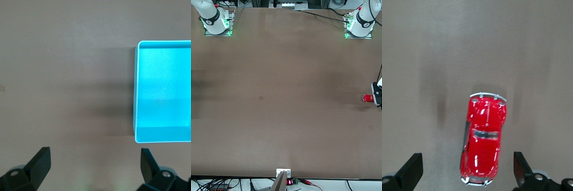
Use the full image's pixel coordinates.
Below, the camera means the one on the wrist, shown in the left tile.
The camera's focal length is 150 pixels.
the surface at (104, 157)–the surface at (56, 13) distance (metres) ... 0.56
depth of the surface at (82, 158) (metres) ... 0.64
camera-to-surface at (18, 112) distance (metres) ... 0.61
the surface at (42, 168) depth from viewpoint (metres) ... 0.13
